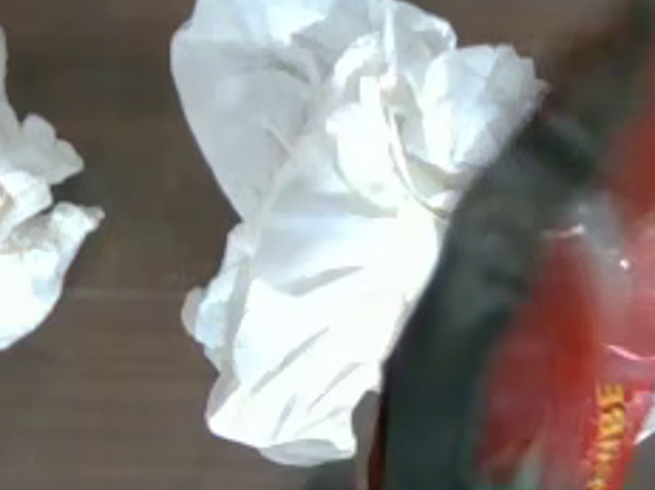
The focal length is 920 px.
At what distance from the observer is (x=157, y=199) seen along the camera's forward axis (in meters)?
0.233

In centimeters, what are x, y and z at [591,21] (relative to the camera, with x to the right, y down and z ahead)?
(6.6, -5.6, 22.2)

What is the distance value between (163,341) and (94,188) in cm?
4.1

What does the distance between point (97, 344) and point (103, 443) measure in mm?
23

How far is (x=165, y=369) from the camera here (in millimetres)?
229

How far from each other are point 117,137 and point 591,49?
0.120 meters

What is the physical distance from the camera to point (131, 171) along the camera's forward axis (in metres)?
0.234

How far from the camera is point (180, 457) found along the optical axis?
22.6cm

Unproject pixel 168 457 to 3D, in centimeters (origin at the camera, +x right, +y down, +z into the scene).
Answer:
(-3.6, 5.0, 22.7)

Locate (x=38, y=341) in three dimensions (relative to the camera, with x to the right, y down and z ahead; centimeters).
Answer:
(-6.8, 2.3, 23.4)

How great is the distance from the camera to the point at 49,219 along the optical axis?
0.225 meters

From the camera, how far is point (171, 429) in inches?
8.94

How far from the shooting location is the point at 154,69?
23.6 centimetres

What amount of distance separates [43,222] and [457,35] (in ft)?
0.355

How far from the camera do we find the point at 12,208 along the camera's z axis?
0.212m

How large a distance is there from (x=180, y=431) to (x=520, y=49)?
0.406ft

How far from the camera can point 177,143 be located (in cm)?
23.3
